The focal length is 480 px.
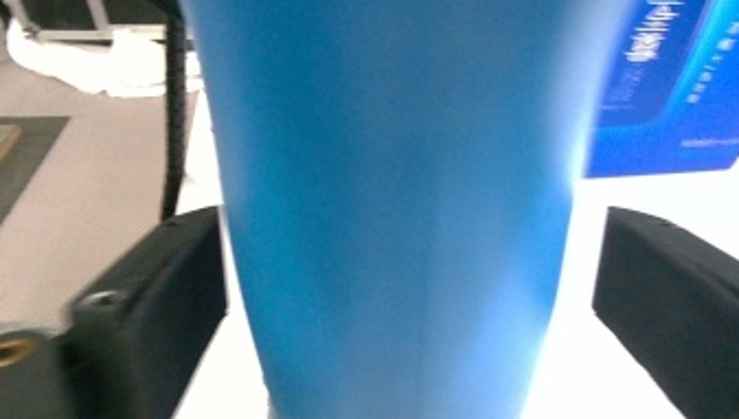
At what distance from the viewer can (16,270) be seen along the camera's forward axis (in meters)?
1.076

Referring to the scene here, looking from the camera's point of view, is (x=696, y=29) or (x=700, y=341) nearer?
(x=700, y=341)

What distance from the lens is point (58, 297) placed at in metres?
1.031

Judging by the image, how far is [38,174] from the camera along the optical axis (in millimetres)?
1317

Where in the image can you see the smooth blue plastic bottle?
[395, 196]

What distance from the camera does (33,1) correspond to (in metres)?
1.779

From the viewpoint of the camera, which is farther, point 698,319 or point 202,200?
point 202,200

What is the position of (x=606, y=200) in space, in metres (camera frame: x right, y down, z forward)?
(0.155, -0.006, 0.312)

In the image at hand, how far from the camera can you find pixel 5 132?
4.748 feet

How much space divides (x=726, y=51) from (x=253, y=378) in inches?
12.25

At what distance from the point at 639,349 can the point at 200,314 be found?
8.0 centimetres

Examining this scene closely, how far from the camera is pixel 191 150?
331mm

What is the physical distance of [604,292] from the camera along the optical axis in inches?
3.90

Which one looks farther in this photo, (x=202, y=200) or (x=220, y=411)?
(x=202, y=200)

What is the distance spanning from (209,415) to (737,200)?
0.350 m

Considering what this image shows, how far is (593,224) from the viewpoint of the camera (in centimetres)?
29.5

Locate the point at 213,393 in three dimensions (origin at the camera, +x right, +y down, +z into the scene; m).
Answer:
(-0.067, 0.079, 0.205)

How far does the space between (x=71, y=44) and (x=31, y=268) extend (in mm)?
1095
